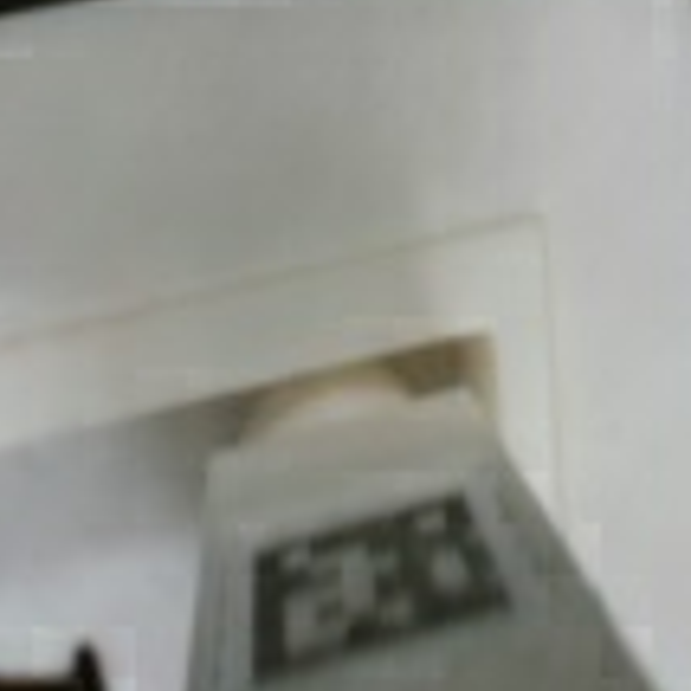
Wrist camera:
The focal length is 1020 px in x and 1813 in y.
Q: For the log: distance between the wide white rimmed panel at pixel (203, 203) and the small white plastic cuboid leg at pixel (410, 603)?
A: 5.0 centimetres
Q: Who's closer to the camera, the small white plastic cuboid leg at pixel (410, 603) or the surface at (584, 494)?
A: the small white plastic cuboid leg at pixel (410, 603)
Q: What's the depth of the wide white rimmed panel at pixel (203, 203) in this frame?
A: 11.7 centimetres
